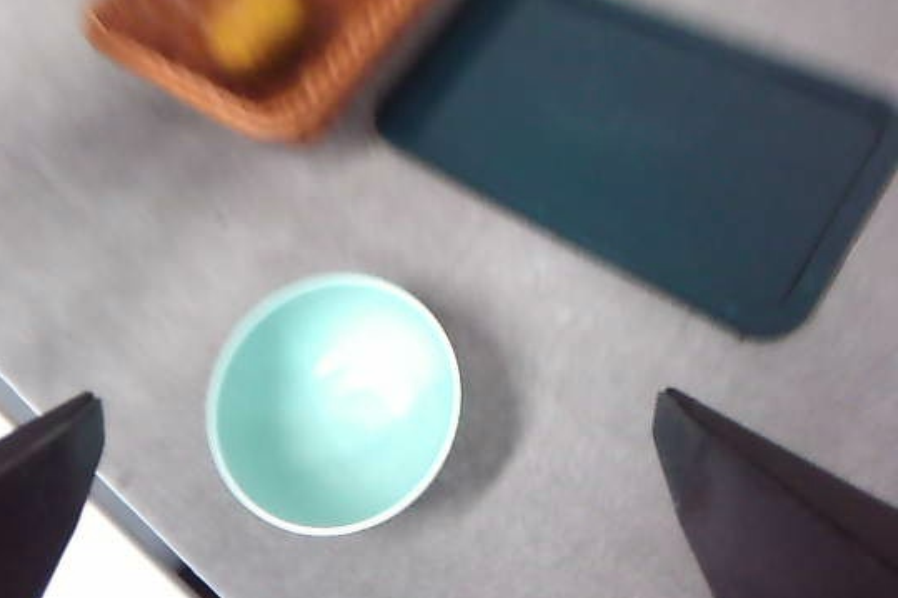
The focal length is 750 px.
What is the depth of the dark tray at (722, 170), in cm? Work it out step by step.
True size ≈ 26.5 cm
Edge pixels: (452, 23), (851, 237)
Apparent size = √((851 − 452)² + (237 − 23)²) = 453 px
Distance from the camera = focal length × true size / apparent size = 750 × 26.5 / 453 = 43.9 cm
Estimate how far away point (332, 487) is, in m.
0.37
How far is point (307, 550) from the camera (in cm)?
37.1
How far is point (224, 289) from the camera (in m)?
0.45
